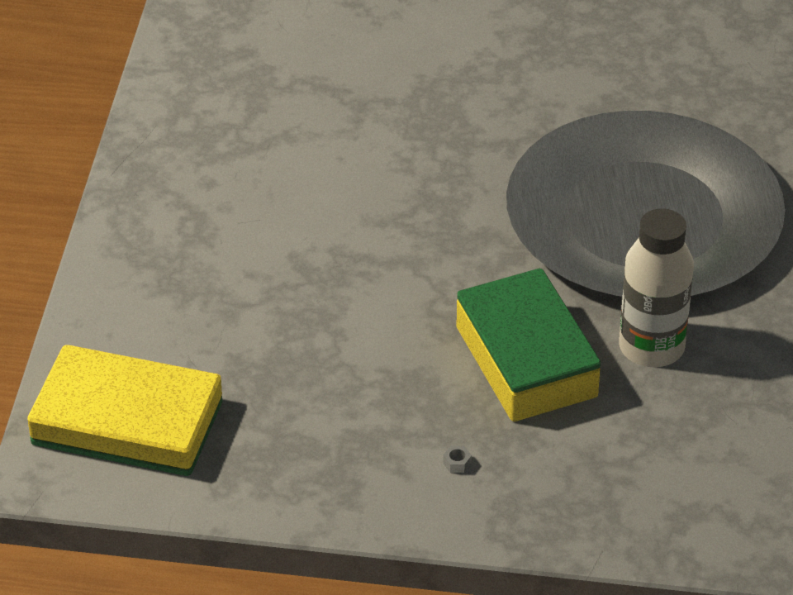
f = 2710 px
The distance from the camera to the bottle at (657,291) is 1.78 m.
The distance from the camera to pixel (756,216) is 1.92 m.
The depth of the plate at (633,173) is 1.96 m.
